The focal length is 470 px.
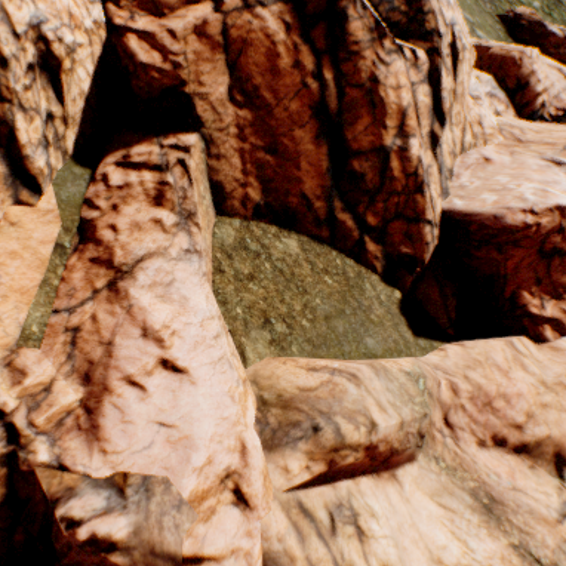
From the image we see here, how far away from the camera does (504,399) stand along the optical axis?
17.1 m

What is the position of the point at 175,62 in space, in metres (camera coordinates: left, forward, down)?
(3.53, 15.28, -7.03)

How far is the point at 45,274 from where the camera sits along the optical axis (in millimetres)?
12786

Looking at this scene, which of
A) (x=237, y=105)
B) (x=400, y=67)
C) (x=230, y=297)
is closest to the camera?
(x=230, y=297)

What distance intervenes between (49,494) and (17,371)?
11.2ft

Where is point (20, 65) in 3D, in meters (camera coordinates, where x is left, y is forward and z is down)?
(6.82, 11.86, -5.57)

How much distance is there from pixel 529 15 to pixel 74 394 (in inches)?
1702

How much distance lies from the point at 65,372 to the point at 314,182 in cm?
1073

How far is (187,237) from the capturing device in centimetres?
1428

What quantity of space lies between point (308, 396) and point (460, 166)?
14914mm

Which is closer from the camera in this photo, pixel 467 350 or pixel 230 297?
pixel 230 297

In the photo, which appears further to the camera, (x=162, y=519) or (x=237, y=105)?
(x=237, y=105)

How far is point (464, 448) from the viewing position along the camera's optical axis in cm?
1598

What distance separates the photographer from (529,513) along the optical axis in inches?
572

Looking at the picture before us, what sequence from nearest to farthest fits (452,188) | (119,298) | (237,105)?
(119,298), (237,105), (452,188)

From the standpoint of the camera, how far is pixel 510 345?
61.3 feet

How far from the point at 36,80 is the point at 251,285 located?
8532mm

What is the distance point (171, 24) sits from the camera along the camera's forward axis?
1553 cm

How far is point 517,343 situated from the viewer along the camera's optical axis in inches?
746

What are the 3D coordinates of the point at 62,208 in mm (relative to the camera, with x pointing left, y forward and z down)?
(6768, 13987, -2262)

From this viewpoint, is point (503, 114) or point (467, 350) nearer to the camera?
point (467, 350)

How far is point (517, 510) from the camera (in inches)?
572

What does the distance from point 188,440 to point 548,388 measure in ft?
44.2
